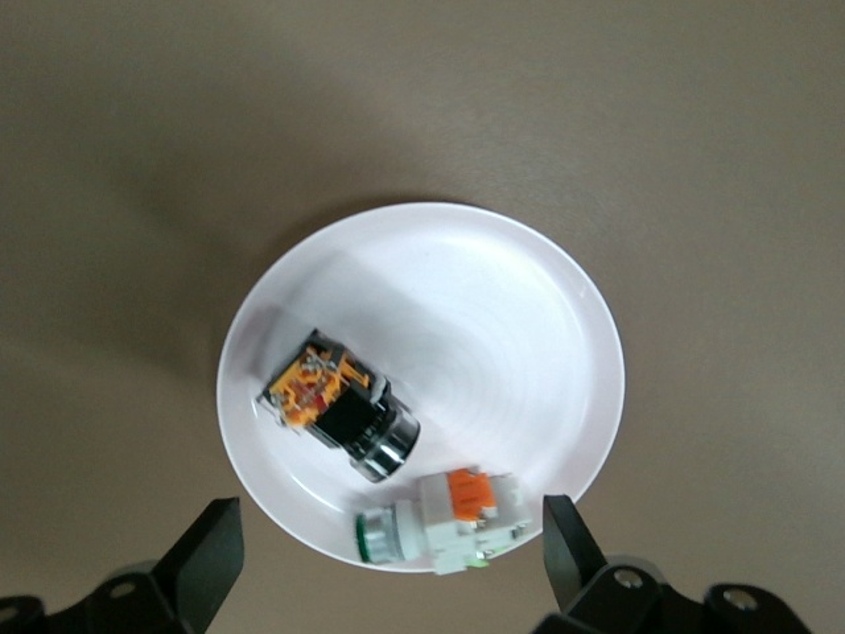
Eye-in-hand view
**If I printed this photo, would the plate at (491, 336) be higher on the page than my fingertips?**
yes

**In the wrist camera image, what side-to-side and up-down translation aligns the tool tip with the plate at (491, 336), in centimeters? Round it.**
right: 4; up: 4

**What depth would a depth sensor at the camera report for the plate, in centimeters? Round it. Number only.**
24

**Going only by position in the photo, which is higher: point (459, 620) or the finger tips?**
the finger tips

